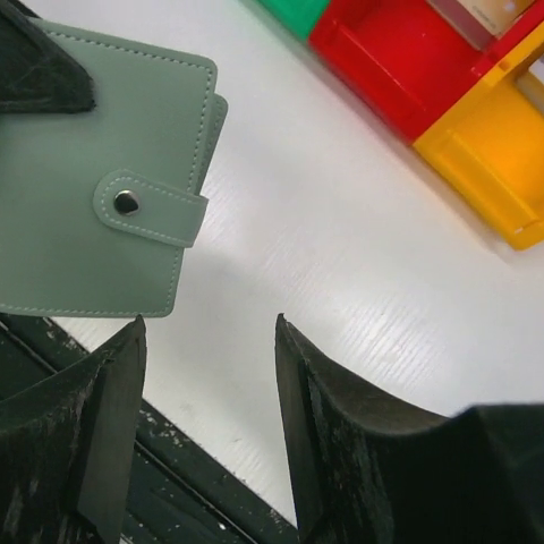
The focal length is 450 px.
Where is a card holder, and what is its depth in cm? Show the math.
Location: (94, 206)
Opposite edges: (64, 315), (122, 40)
Apparent size = sqrt((122 - 64)^2 + (315 - 40)^2) = 281 px
Real size: about 10.3 cm
Distance = focal length * real size / apparent size = 450 * 10.3 / 281 = 16.5 cm
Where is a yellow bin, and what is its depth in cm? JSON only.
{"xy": [494, 147], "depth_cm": 37.6}
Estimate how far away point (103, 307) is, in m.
0.180
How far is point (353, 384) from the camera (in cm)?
9.2
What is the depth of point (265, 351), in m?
0.369
